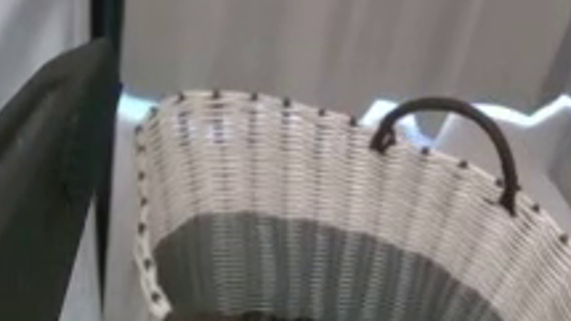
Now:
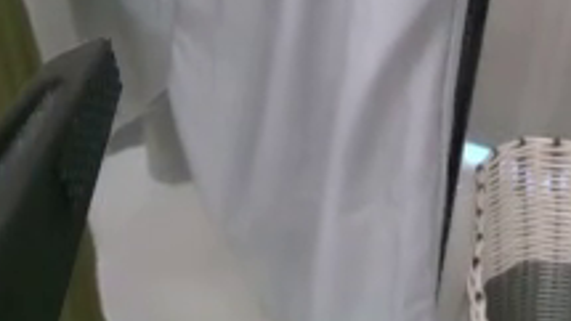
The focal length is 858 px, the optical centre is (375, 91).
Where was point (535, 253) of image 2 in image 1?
[205, 206]
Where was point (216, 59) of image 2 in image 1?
out of view
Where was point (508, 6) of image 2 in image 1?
out of view
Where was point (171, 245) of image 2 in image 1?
out of view
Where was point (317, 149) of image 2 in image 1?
out of view
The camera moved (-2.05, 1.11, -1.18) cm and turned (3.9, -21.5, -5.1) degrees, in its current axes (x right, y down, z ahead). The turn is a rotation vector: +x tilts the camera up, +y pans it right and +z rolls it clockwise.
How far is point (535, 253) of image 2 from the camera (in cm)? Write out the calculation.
Match in image 1: (205, 206)
Lens distortion: small
With the camera's turn undone = (205, 206) rotated by (-3.9, 21.5, 5.1) degrees = (518, 265)
Parallax in x = 518 - 535 = -17 px
Pixels from centre = 518 - 375 = 143 px
Depth = (focal length * move right - pixels from centre * move ahead) / parallax = (858 * (-2.05) - 143 * (-1.18)) / (-17) = (-1758.9 - (-168.74)) / (-17) = -1590.16 / (-17) = 93.5 cm
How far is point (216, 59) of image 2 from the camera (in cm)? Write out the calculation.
Match in image 1: out of view, so can't triangulate
Depth by eye ~ 60.8 cm
